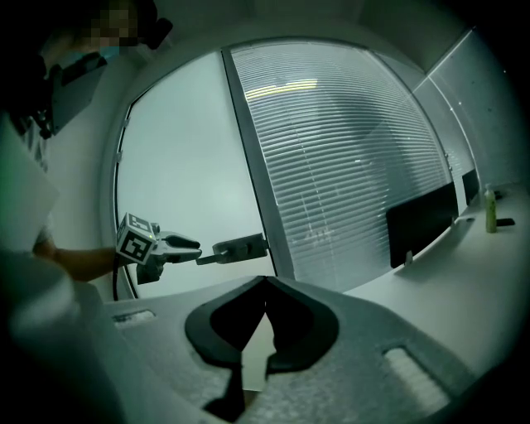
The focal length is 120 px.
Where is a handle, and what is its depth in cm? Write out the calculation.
Location: (239, 246)
Endpoints: (229, 240), (234, 261)
Apparent size = sqrt((234 - 229)^2 + (261 - 240)^2) = 22 px
Physical size: about 6.6 cm
Depth = focal length * physical size / apparent size = 120 * 6.6 / 22 = 36.0 cm
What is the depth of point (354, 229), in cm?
38.9
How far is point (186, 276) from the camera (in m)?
0.438
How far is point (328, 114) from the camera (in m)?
0.407
